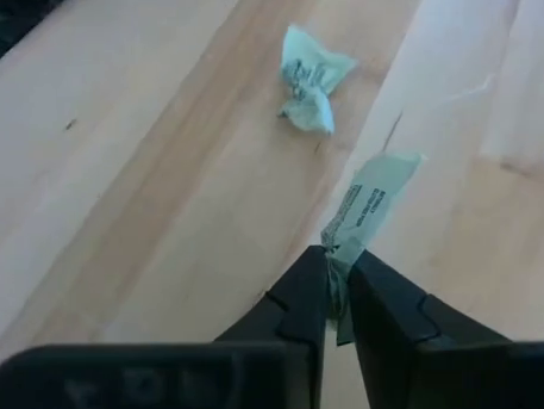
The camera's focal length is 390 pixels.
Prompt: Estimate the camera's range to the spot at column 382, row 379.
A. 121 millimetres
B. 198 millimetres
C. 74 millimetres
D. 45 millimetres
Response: C. 74 millimetres

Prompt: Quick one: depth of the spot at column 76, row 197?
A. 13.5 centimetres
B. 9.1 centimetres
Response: A. 13.5 centimetres

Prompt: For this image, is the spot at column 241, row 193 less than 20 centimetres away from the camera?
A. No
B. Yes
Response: B. Yes

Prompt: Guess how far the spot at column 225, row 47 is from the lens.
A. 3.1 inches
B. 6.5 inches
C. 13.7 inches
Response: B. 6.5 inches

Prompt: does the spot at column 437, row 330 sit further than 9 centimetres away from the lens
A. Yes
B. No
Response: B. No

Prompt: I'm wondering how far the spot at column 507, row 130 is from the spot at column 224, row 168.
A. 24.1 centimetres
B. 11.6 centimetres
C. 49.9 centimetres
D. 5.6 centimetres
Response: B. 11.6 centimetres

